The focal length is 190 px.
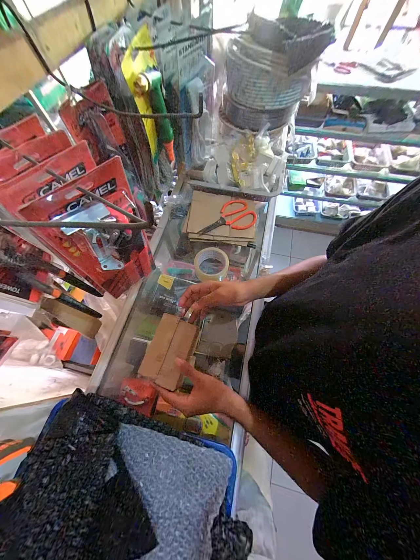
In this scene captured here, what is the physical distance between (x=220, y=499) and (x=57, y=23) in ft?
2.206

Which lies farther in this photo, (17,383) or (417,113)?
(417,113)

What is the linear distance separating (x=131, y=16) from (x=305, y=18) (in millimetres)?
296

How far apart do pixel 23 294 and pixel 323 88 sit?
134.1 centimetres

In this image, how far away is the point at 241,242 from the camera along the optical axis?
575 mm

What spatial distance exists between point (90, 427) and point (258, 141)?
83.5 centimetres

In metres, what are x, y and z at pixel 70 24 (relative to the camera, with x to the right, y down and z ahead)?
(-0.186, -0.342, 0.251)

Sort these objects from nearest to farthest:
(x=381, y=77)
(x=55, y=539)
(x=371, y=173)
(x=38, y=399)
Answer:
1. (x=55, y=539)
2. (x=38, y=399)
3. (x=381, y=77)
4. (x=371, y=173)

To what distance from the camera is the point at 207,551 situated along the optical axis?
259mm

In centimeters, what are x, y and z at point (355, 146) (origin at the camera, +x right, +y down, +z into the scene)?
(100.1, -91.6, 128.7)

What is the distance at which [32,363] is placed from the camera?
23.94 inches

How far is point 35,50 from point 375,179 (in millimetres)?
1831

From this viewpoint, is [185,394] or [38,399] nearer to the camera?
[185,394]

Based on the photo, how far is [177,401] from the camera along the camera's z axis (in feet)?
1.129

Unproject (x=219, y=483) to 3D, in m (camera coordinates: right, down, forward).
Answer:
(0.015, 0.306, 0.282)

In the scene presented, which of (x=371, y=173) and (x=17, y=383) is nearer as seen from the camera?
(x=17, y=383)

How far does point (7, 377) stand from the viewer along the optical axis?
0.441 m

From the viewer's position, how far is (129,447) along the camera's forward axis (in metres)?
0.314

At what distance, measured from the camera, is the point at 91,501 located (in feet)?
0.943

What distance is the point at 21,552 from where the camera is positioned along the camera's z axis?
0.835 feet

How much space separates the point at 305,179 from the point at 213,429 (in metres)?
1.688

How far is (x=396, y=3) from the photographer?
1444 mm

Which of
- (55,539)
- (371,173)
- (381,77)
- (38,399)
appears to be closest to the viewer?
(55,539)
